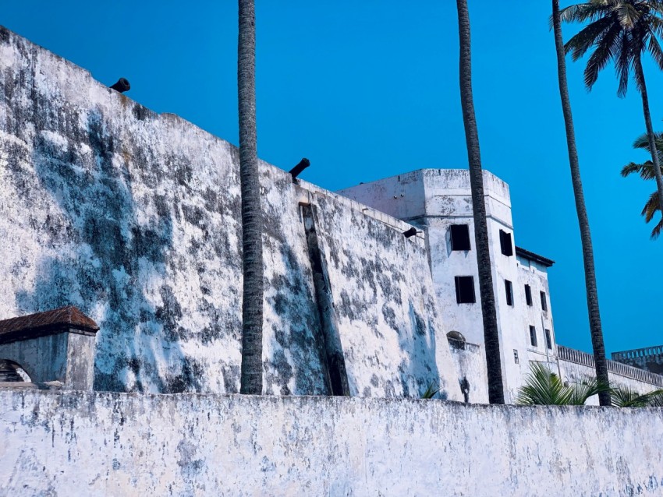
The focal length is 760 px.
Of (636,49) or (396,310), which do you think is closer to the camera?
(396,310)

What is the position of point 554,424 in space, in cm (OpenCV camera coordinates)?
(328, 260, 1121)

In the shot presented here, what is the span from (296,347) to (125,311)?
14.4 feet

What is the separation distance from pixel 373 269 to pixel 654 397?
24.0 feet

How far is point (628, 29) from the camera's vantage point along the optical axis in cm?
2331

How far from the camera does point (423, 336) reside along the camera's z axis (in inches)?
818

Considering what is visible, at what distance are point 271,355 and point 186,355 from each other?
235cm

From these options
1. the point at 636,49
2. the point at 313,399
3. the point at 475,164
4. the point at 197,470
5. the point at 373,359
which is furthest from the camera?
the point at 636,49

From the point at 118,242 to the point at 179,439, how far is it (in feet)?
22.7

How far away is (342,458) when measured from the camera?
765cm

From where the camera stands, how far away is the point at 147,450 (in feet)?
19.3

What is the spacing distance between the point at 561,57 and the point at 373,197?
11656mm

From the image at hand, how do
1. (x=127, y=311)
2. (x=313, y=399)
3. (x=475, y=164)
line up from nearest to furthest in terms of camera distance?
(x=313, y=399)
(x=127, y=311)
(x=475, y=164)

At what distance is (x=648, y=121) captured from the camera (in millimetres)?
24969

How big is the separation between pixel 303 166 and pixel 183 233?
4.62m

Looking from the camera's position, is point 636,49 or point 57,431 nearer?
point 57,431

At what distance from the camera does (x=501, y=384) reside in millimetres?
13250

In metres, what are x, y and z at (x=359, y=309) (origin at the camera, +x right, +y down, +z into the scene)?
(0.66, 1.45, 18.02)

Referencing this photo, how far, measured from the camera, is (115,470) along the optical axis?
561cm

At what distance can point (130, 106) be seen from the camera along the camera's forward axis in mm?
13742

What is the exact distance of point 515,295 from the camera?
30781 mm

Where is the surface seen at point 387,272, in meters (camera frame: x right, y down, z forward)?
(1.49, 0.64, 20.34)
